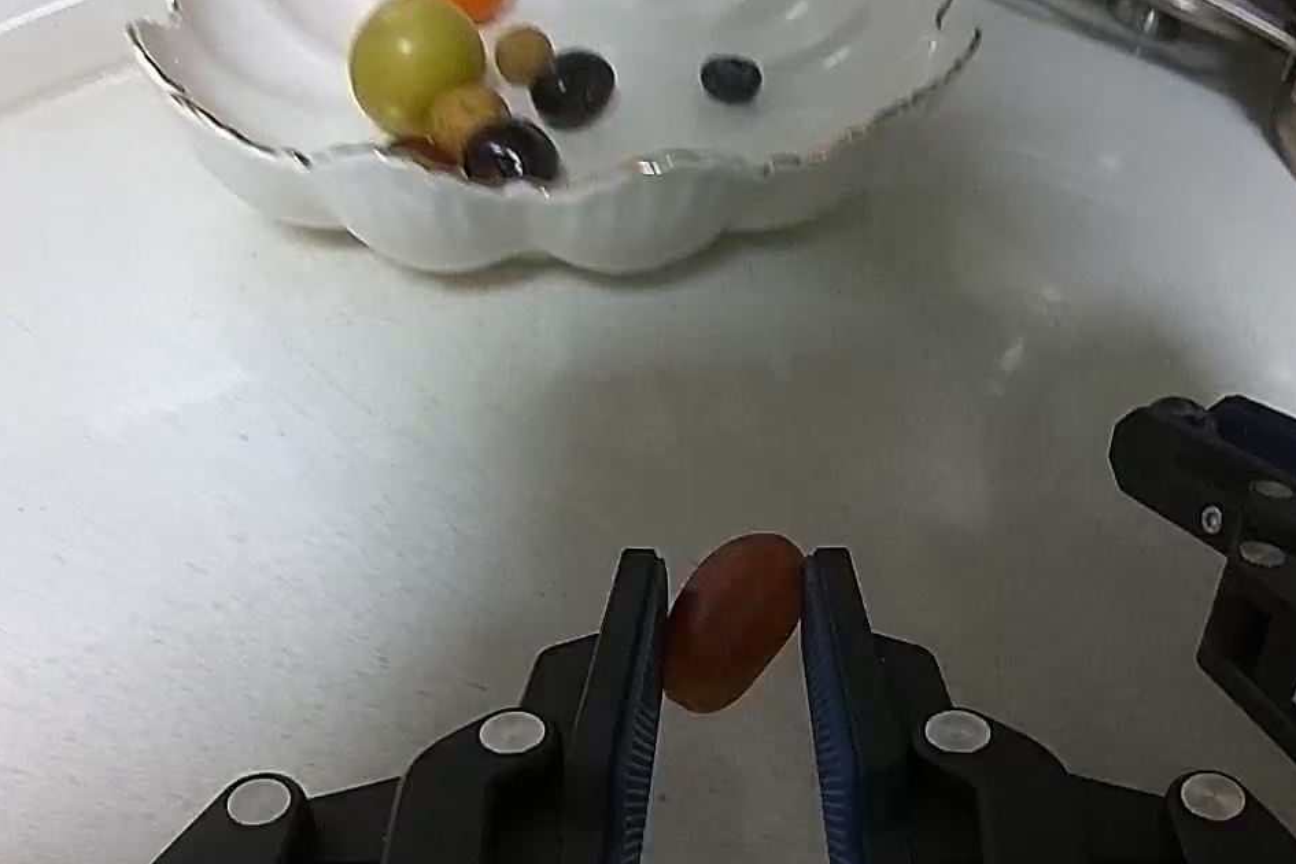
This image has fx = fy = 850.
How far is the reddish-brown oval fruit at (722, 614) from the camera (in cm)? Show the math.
True size ≈ 1.7 cm
Edges: (684, 585), (776, 655)
Apparent size = √((776 − 684)² + (655 − 585)²) = 116 px
Depth = focal length × true size ÷ apparent size = 850 × 1.7 ÷ 116 = 12.5 cm
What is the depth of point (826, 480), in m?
0.210
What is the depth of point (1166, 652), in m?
0.186
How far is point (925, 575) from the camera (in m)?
0.195
